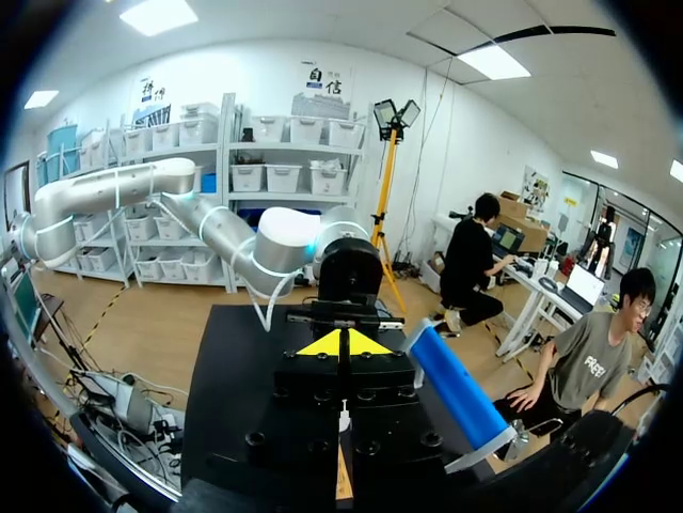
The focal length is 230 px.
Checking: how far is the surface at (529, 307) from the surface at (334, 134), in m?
Straight line: 2.092 meters.
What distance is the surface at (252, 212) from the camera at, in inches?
It's 85.2 inches away.
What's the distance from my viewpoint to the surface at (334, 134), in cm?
166.3 centimeters from the camera.
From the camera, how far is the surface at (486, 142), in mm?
Its depth is about 2563 millimeters.
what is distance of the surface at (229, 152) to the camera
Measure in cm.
I'd say 153.7 centimeters.
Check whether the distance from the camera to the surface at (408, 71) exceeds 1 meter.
yes
